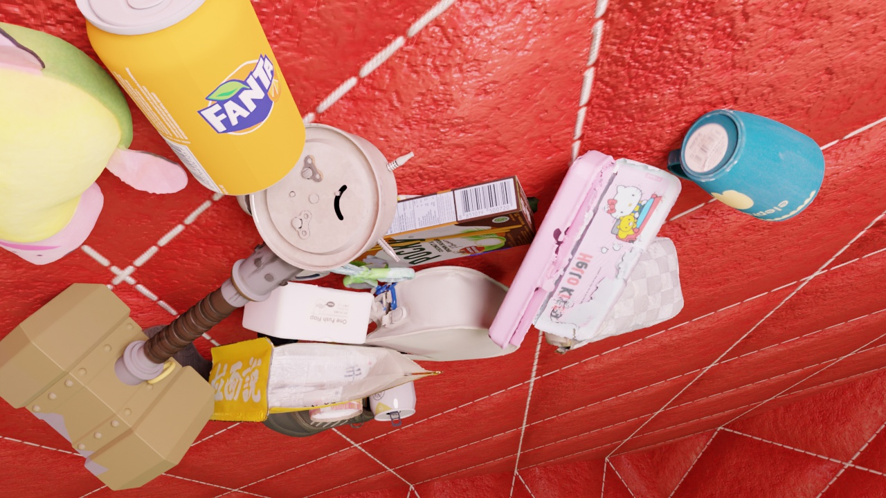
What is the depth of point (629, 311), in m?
0.69
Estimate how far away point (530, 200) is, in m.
0.59
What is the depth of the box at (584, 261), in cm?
60.6
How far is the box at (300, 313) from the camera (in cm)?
64.9
